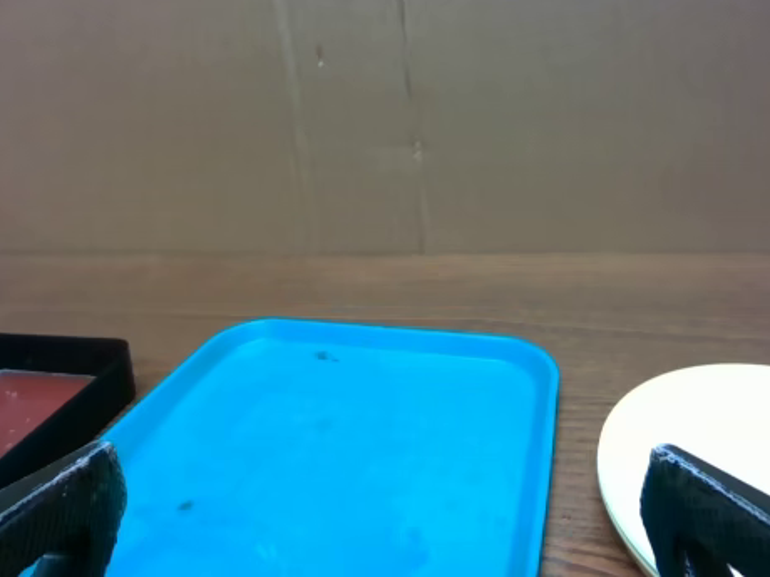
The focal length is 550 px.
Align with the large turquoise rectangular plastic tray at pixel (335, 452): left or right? left
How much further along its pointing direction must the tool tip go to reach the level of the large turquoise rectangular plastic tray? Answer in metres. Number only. 0.202
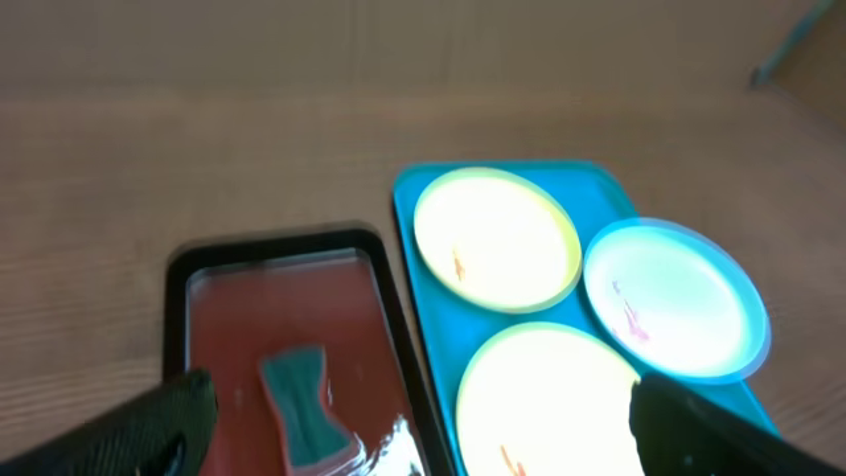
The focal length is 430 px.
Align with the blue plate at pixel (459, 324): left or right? right
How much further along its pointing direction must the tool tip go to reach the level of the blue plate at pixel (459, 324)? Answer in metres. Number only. 0.265
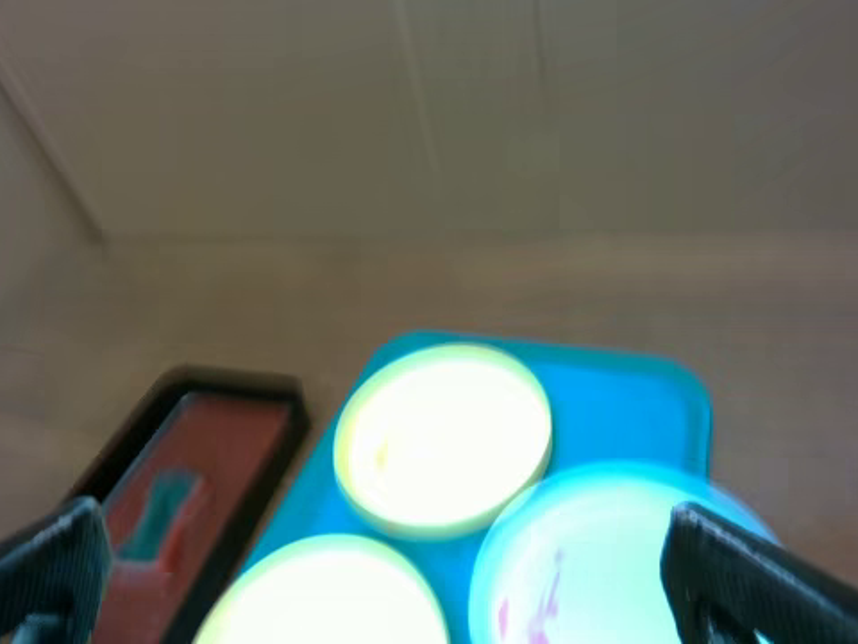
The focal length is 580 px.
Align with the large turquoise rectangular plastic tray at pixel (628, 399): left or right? right
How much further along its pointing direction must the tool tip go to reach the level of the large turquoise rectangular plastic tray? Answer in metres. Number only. 0.333
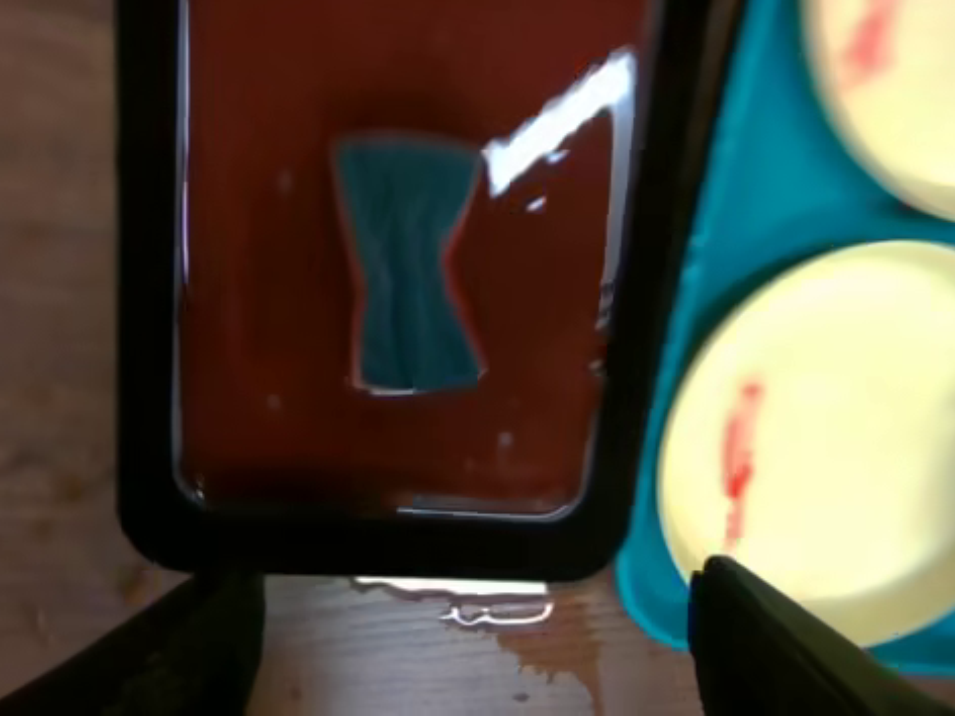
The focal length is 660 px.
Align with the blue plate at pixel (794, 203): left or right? right
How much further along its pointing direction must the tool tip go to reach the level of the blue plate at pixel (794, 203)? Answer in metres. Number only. 0.199
